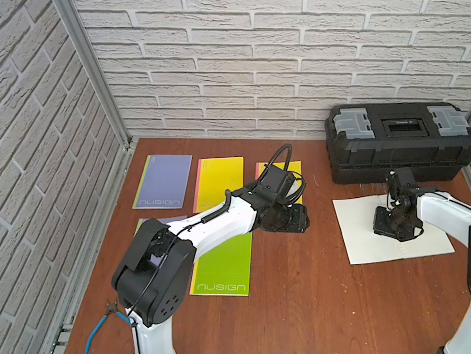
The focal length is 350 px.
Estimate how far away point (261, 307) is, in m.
0.870
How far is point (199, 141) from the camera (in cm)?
123.9
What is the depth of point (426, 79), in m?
1.091
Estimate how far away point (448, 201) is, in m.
0.655
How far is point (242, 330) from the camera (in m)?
0.838
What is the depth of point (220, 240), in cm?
59.1
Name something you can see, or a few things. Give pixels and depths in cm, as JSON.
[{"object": "black plastic toolbox", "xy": [367, 142], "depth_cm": 99.5}]
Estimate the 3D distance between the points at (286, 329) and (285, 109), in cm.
68.2
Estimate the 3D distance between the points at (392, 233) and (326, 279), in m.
0.209
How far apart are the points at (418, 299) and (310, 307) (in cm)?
27.9
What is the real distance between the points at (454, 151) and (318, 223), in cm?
43.9
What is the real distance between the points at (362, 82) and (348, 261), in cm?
54.8
